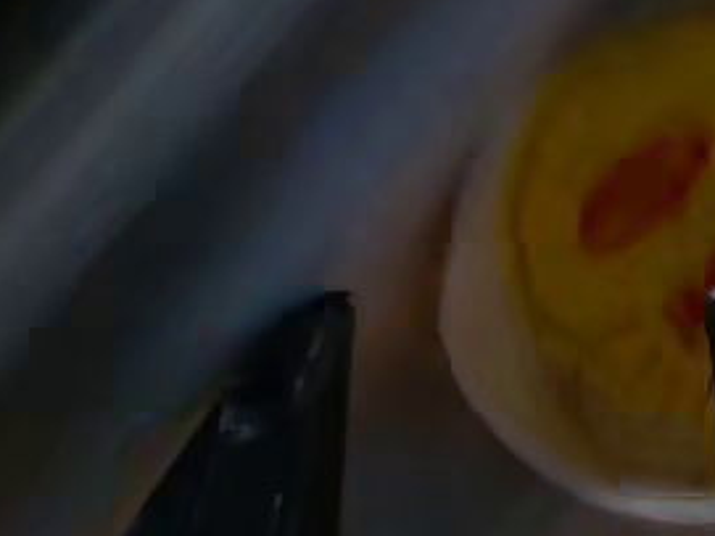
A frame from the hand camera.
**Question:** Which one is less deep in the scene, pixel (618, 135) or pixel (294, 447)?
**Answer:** It looks like pixel (294, 447) is nearer.

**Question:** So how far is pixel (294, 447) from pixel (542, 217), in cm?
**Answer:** 9.7 cm or so.

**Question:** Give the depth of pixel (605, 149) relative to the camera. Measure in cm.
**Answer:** Around 17.1 cm.

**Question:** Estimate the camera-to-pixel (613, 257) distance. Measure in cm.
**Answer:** The camera is 17.4 cm from pixel (613, 257).

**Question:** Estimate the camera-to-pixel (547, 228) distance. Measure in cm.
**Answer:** Its depth is about 17.2 cm.

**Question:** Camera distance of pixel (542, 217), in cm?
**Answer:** Its depth is about 17.1 cm.

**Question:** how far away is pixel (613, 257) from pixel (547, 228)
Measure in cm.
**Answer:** Estimated: 1.2 cm.

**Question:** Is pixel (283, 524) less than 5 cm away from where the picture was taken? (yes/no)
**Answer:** No.

